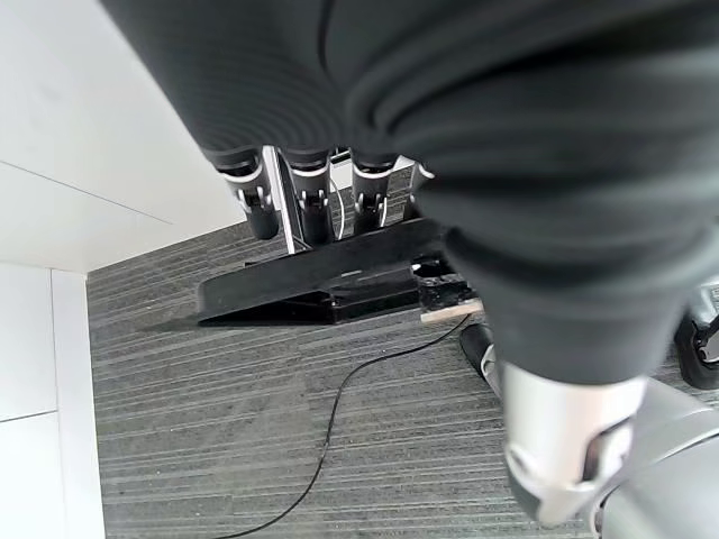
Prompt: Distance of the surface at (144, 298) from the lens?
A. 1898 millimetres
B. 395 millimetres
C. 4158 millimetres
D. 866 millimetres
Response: D

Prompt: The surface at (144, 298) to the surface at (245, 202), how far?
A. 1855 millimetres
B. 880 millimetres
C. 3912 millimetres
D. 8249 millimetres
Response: B

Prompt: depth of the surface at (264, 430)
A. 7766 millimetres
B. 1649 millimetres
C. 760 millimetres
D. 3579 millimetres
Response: C

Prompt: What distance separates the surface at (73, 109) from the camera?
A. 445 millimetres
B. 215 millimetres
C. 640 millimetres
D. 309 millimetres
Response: A

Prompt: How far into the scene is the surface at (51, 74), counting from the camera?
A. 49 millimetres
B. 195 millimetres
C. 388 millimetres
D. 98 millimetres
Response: C

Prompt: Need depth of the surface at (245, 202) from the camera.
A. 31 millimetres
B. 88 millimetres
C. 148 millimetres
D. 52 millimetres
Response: C

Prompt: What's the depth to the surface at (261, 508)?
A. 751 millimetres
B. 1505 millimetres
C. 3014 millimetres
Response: A

